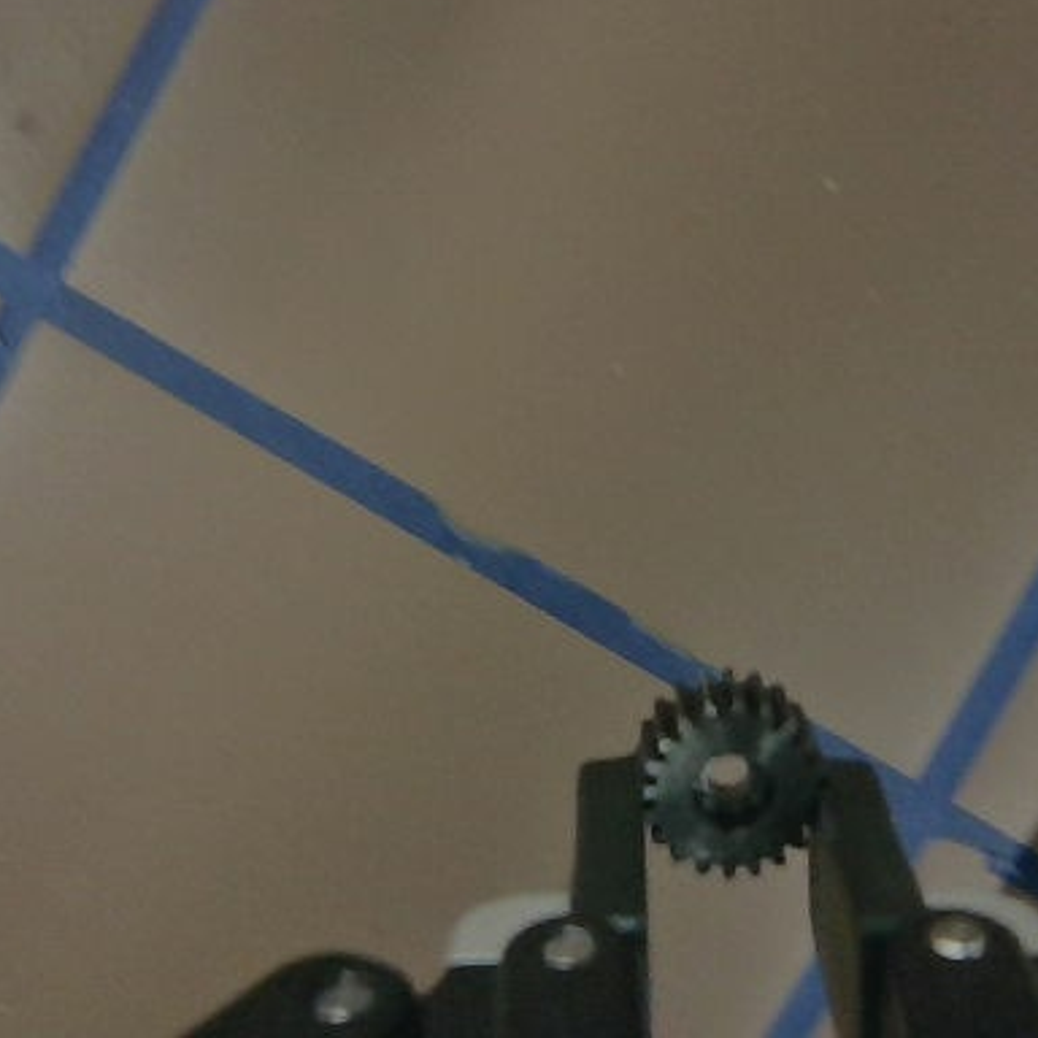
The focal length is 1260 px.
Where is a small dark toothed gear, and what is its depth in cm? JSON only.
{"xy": [731, 760], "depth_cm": 15.6}
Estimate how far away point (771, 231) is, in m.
0.292
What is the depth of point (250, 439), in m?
0.296
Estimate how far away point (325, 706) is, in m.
0.300
